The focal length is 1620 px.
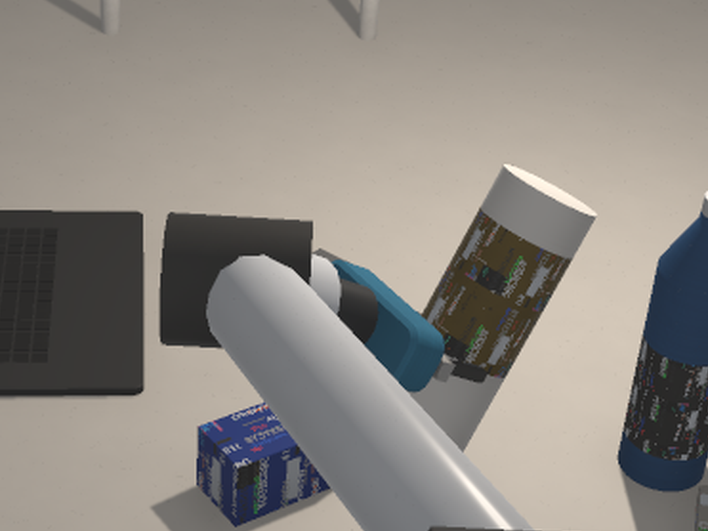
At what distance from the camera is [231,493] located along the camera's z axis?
4.886ft

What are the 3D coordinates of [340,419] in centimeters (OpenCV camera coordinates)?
(-0.8, 9.4, 99.1)

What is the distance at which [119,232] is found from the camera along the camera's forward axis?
6.246 ft

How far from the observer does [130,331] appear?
1736 millimetres

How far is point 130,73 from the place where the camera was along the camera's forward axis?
228.1cm

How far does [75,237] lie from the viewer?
6.189 ft

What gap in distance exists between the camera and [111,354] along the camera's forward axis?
5.575ft

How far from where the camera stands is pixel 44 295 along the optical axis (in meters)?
1.781

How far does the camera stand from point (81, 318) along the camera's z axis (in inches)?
68.93

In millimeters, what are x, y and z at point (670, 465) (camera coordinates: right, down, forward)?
(310, 195, 1572)

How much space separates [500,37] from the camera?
2.476m
